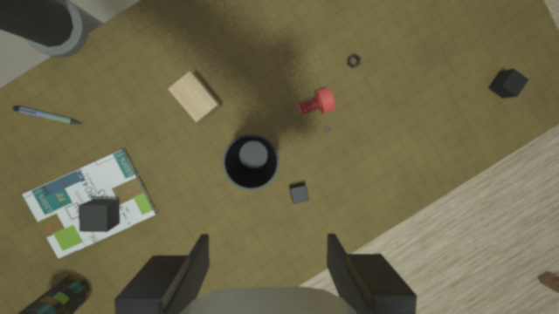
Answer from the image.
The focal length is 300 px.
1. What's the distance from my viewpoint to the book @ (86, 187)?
0.478 m.
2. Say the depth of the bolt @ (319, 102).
0.473 m.
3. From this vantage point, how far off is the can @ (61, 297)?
0.445 m.
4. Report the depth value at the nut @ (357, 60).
0.491 m.
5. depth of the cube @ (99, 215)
0.443 m.
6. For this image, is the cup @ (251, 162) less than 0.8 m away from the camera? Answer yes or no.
Yes.
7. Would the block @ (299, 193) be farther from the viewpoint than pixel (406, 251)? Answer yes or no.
No.
